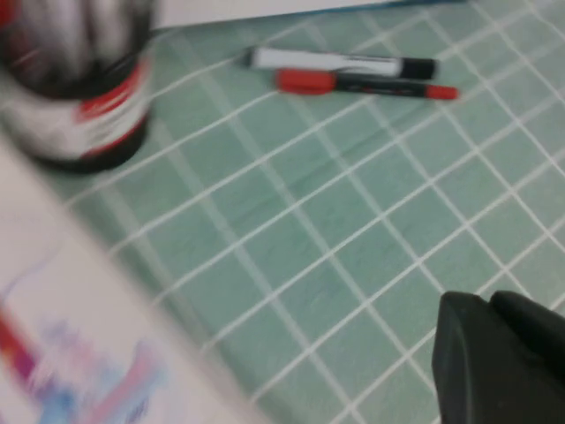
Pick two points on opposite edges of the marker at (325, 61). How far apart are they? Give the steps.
Actual size ≈ 13.7 cm
Endpoints: (247, 56), (435, 69)
Size in pixels = √((435 − 247)² + (69 − 56)²) = 188 px
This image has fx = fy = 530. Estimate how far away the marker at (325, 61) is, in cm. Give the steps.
Distance from the camera = focal length × actual size / size in pixels = 530 × 13.7 / 188 = 38.6 cm
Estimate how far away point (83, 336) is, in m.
0.289
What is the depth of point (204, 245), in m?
0.324
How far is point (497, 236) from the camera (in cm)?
36.4
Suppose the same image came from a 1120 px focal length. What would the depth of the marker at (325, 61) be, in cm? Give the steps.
Distance from the camera = focal length × actual size / size in pixels = 1120 × 13.7 / 188 = 81.6 cm
